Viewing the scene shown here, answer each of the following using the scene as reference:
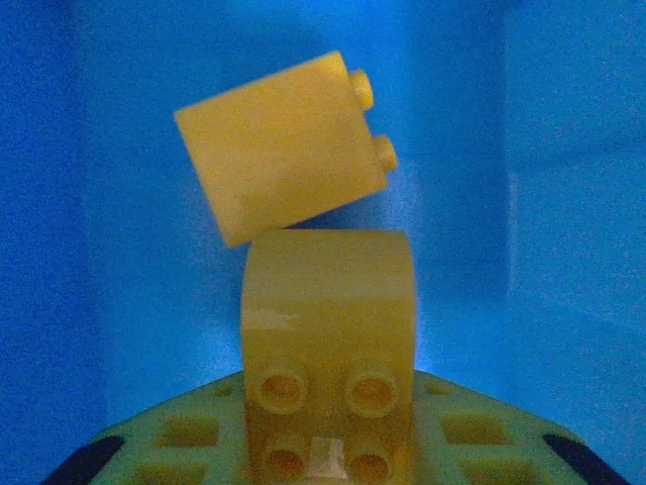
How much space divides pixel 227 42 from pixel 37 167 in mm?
60

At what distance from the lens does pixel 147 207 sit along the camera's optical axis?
11.6 cm

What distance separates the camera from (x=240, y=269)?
11.9cm

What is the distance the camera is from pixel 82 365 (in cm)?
10.8

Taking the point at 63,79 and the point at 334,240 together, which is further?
the point at 63,79

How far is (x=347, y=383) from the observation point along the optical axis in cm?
6.8

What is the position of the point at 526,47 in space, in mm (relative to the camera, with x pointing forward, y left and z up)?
(106, -55, 54)

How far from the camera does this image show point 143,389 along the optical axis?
0.120 metres

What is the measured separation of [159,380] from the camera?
4.72 inches

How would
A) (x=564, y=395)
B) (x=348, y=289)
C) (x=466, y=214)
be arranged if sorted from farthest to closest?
(x=466, y=214), (x=564, y=395), (x=348, y=289)

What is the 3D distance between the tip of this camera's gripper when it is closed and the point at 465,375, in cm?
5.4

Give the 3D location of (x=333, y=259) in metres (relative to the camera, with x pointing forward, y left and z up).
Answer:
(0.075, -0.002, -0.002)

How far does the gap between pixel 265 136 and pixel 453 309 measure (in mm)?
78

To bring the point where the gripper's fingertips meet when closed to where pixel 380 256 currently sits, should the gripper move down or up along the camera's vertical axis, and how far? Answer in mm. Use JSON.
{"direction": "up", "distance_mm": 33}

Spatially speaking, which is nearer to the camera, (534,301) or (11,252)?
(11,252)

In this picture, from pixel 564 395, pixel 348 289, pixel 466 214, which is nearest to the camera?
pixel 348 289

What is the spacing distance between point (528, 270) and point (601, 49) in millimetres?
57

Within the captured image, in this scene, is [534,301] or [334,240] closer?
[334,240]

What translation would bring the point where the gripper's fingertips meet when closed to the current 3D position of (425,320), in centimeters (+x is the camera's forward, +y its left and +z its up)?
(3.0, -3.0, 1.1)

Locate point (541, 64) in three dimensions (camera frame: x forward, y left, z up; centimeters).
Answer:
(10.1, -5.6, 4.7)

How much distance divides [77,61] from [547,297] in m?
0.145

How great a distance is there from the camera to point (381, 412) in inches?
2.66

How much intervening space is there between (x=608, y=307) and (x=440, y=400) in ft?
0.148

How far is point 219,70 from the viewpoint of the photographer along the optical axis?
0.113 m

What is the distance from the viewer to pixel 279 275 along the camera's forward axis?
0.073 meters

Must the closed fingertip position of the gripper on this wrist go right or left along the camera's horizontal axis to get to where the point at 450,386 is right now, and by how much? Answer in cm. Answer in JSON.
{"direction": "right", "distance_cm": 2.4}

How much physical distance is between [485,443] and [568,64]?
0.280ft
